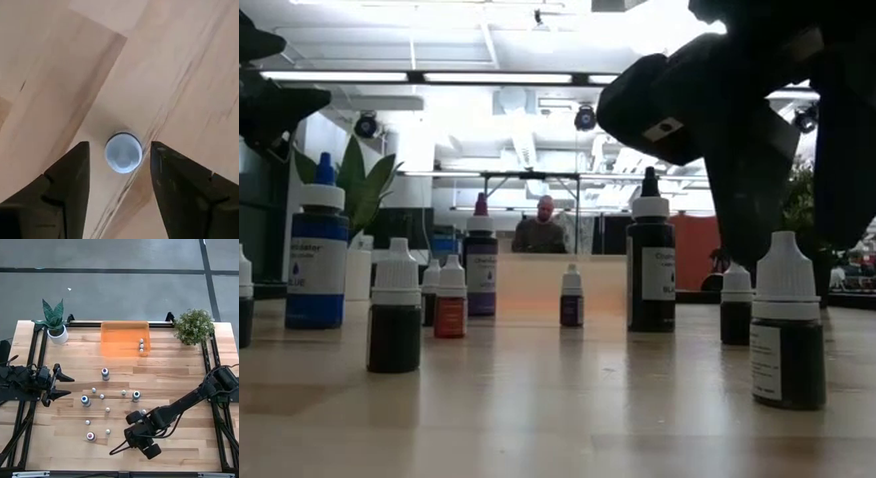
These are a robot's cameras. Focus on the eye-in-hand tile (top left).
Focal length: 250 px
the white cap seen at (123, 153) est. width (centimeters)	1.9
